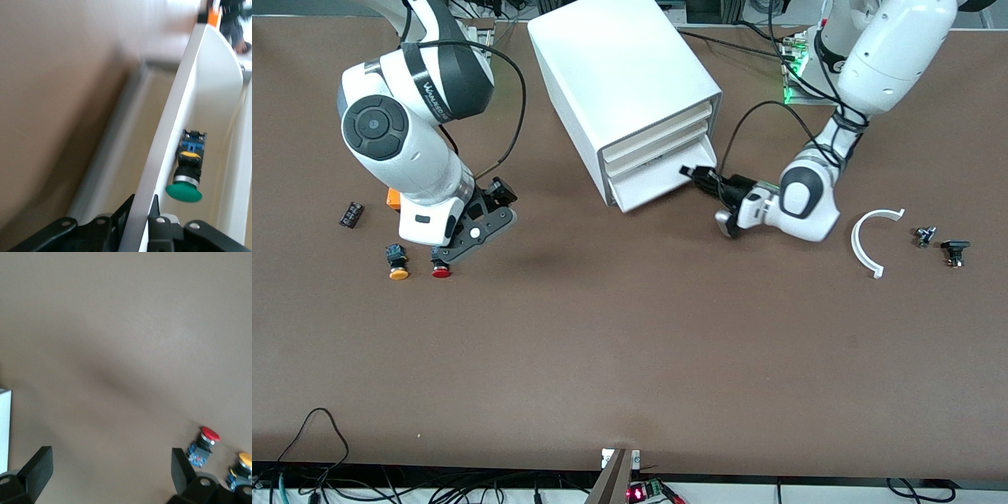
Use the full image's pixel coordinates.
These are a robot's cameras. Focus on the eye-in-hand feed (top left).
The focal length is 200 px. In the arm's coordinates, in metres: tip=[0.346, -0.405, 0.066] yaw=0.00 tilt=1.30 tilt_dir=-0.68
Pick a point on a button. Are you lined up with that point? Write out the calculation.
Button: pixel (188, 170)
Going straight down, the gripper lands at: (67, 179)
Gap right in the image ≈ 0.053 m
Gap up in the image ≈ -0.010 m (measured parallel to the ground, though from here the point appears above the landing spot)
Image right, in the arm's axes = (cos(yaw), sin(yaw)) = (cos(0.00), sin(0.00)) = (1.000, 0.000)
Image up, in the arm's axes = (-sin(yaw), cos(yaw)) = (0.000, 1.000)
Move = gap right × image right + gap up × image up = 0.053 × (1.000, 0.000) + (-0.010) × (0.000, 1.000) = (0.053, -0.010) m
Goal = tip + move = (0.346, -0.405) + (0.053, -0.010) = (0.399, -0.415) m
Length of the move = √(0.053² + (-0.010)²) = 0.054 m
Lined up (within 0.02 m)? 0.054 ≥ 0.02, so no
